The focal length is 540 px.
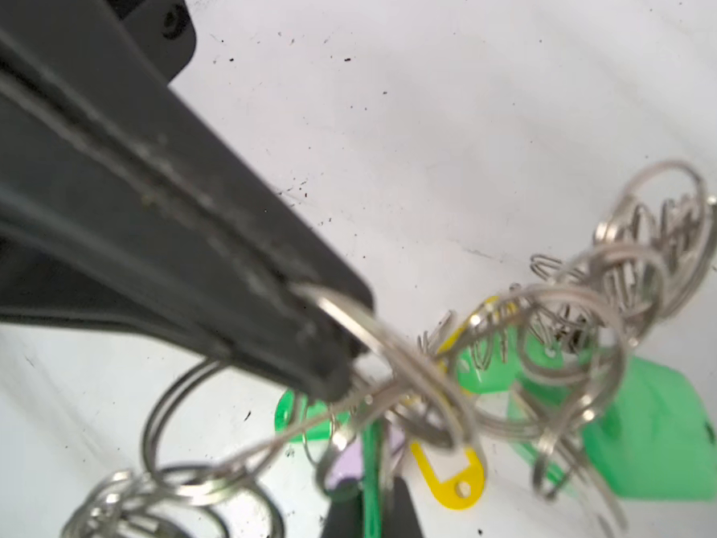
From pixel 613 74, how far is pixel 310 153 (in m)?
0.17

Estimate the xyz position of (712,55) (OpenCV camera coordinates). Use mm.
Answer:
(172, -98, 250)

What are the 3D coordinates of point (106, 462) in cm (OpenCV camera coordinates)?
(-12.3, 8.6, 27.8)

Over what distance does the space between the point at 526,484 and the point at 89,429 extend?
0.21 metres

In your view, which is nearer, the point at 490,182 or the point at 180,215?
the point at 180,215

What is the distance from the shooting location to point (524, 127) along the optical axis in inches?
10.59

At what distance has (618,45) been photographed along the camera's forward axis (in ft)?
0.88

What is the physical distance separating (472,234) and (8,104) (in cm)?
22.7

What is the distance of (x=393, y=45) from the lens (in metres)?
0.32

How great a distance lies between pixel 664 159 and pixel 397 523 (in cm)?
22.2

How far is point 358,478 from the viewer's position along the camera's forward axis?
9.4 centimetres

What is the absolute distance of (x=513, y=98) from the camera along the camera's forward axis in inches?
10.90

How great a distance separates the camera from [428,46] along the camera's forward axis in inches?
12.06

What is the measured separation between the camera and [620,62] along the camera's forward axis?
0.868 ft

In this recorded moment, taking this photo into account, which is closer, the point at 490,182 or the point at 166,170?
the point at 166,170

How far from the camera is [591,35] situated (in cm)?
27.5

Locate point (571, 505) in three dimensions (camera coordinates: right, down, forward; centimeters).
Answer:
(8.0, 8.1, 21.1)

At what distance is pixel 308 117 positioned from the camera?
31.6 cm
